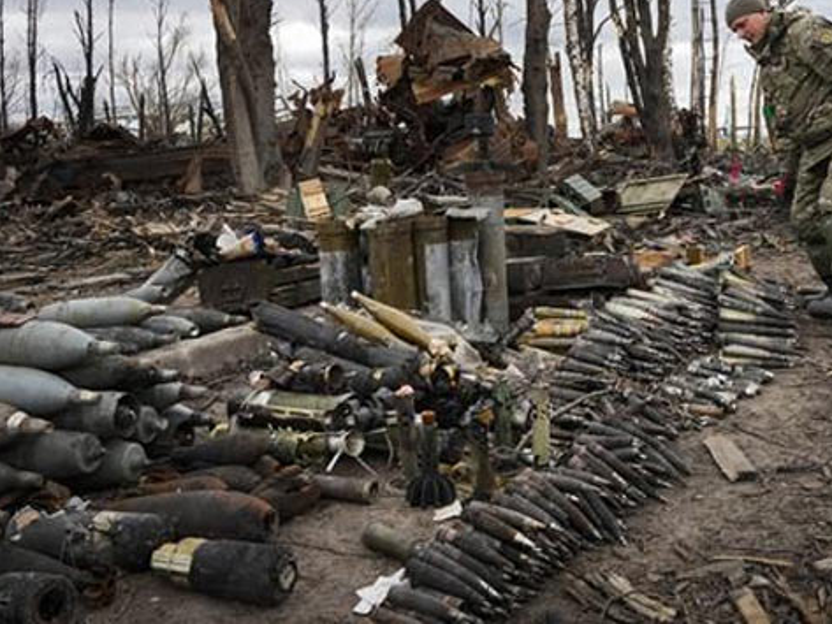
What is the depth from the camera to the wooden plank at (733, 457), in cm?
446.1
